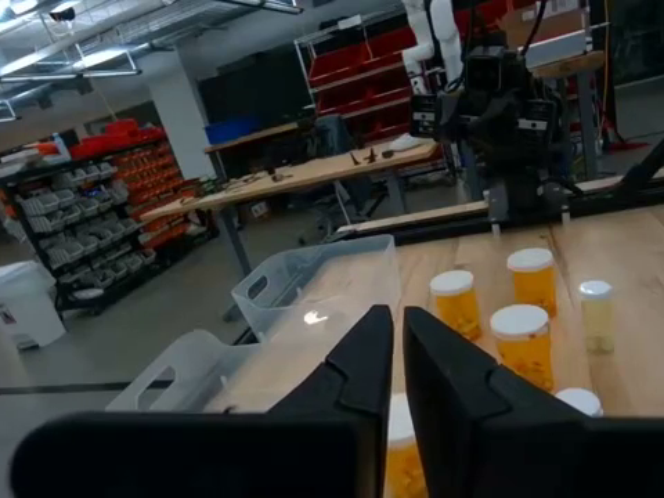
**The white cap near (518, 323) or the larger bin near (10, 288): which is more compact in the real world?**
white cap

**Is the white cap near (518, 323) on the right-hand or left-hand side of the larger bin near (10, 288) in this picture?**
right

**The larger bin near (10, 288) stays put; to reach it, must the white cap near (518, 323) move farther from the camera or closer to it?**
farther

